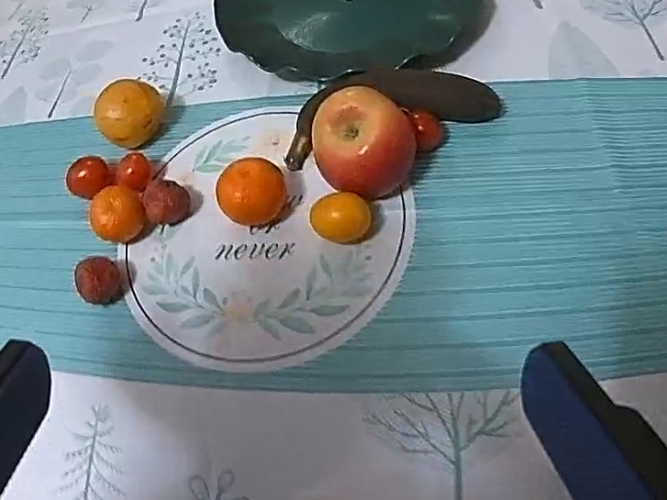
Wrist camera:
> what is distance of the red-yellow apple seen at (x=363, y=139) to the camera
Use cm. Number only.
33.1
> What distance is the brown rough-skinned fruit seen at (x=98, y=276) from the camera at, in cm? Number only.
34.6
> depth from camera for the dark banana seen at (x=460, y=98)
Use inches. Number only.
14.5
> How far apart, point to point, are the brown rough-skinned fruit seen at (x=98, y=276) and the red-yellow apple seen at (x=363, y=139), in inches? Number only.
7.4
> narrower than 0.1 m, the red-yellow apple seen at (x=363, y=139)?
Yes
